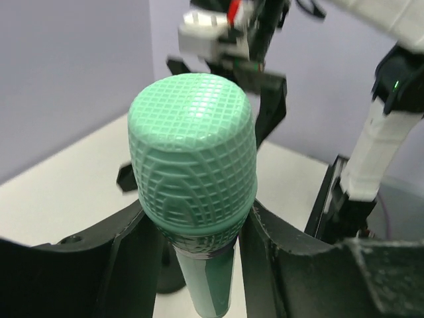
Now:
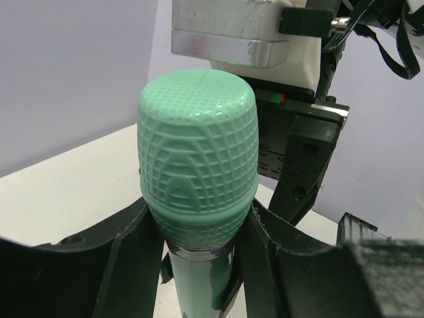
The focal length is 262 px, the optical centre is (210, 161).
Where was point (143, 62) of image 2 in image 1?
[146, 40]
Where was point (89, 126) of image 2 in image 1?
[110, 103]
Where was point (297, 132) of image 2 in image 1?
moved
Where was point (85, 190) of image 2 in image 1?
[111, 153]
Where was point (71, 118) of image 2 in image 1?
[93, 99]
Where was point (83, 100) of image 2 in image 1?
[100, 82]
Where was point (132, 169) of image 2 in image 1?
hidden
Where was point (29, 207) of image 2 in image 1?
[73, 169]
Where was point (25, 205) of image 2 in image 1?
[70, 168]
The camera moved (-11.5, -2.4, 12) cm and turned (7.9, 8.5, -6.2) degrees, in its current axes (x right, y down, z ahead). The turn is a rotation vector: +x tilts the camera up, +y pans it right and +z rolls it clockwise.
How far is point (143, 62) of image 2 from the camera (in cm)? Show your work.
In image 1: (146, 40)
Lens distortion: small
Corrected for the turn = (146, 40) rotated by (-7.9, -8.5, 6.2) degrees = (119, 69)
Shift in x = 119 - 143 = -24 px
Pixels from centre = 119 - 210 = -91 px
Depth = (focal length * move right - pixels from centre * move ahead) / shift = (262 * (-11.5) - (-91) * 12) / (-24) = (-3013 - (-1092)) / (-24) = -1921 / (-24) = 80.0 cm
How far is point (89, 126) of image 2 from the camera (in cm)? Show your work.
In image 1: (110, 103)
Lens distortion: small
Corrected for the turn = (110, 103) rotated by (-7.9, -8.5, 6.2) degrees = (71, 124)
Shift in x = 71 - 89 = -18 px
Pixels from centre = 71 - 210 = -139 px
Depth = (focal length * move right - pixels from centre * move ahead) / shift = (262 * (-11.5) - (-139) * 12) / (-18) = (-3013 - (-1668)) / (-18) = -1345 / (-18) = 74.7 cm
